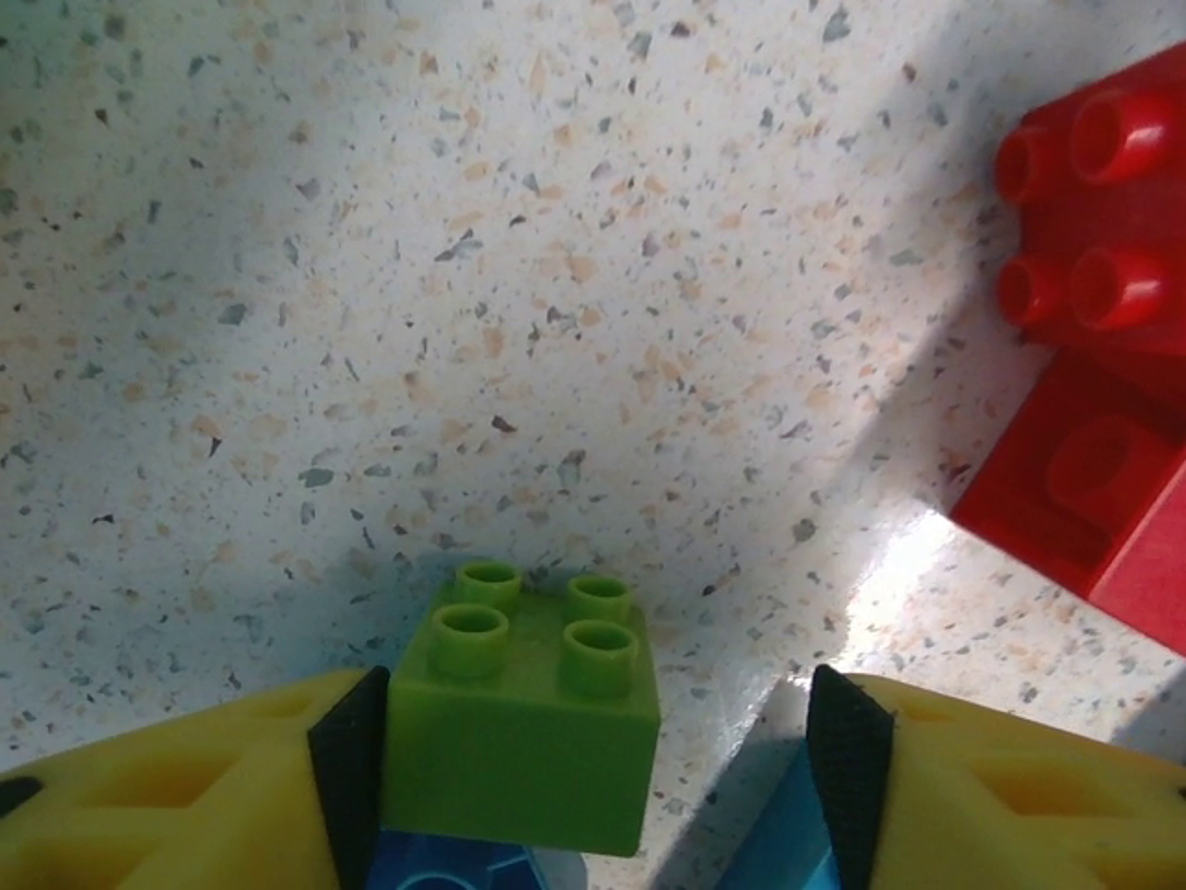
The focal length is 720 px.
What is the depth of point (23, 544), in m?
0.11
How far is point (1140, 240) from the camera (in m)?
0.08
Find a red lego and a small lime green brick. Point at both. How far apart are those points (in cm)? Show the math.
Red lego: pixel (1077, 492), depth ≈ 8.7 cm
Small lime green brick: pixel (521, 694), depth ≈ 8.2 cm
Offset across the image ≈ 7.1 cm
Depth offset = 8.7 - 8.2 = 0.5 cm
Straight-line distance = √(offset across the image² + depth offset²) = √(7.1² + 0.5²) = 7.1 cm
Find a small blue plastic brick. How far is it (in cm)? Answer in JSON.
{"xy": [784, 853], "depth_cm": 10.7}
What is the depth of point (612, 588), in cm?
10.7
